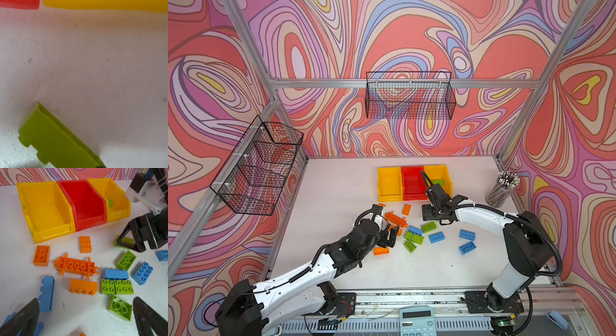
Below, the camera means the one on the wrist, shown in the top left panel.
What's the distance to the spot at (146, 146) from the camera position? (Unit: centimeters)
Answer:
about 16.2cm
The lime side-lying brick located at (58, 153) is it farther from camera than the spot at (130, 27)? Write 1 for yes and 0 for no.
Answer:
0
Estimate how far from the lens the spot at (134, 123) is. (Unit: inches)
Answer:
about 6.3in
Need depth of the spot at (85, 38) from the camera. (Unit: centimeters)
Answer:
about 14.7cm
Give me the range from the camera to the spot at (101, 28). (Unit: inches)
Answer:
about 5.9in
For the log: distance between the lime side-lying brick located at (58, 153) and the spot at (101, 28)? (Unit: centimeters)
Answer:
about 9.2cm
